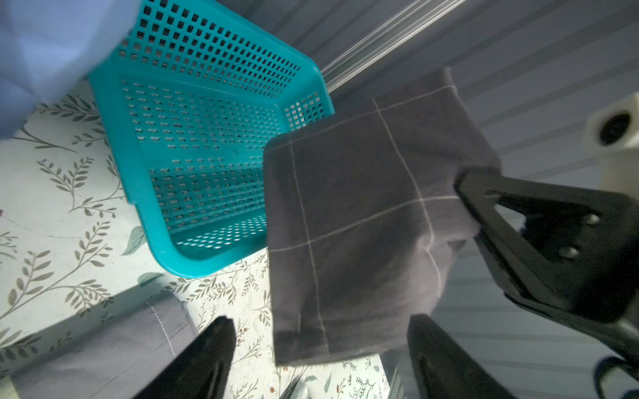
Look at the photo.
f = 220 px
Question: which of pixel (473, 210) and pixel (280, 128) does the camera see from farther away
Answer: pixel (280, 128)

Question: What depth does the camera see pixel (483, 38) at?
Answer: approximately 0.400m

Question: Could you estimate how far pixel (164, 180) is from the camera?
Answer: approximately 0.263m

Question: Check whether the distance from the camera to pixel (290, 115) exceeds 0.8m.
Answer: no

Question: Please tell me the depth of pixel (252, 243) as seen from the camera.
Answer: approximately 0.218m

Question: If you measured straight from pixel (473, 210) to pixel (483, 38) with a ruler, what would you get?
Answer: approximately 0.432m

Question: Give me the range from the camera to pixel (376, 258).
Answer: approximately 0.140m

